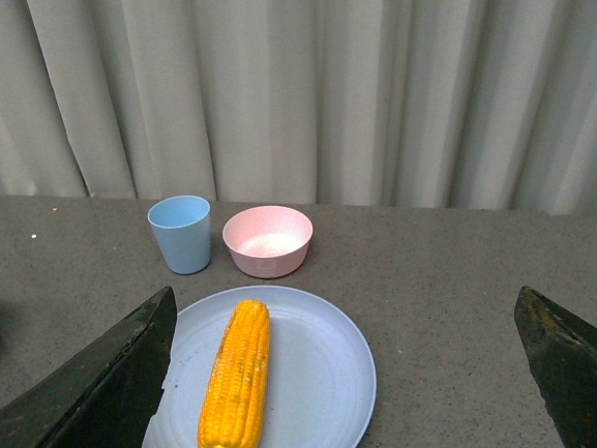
### Distance between end-effector fingertips and the corn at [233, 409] in millimeters?
roughly 264 mm

### Project the fingertip-to-blue plate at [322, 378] vector onto the approach axis: how long is it in millimeters?
roughly 181 mm

### wrist camera vertical offset from the tool axis to the blue plate
Answer in millimeters.
271 mm down

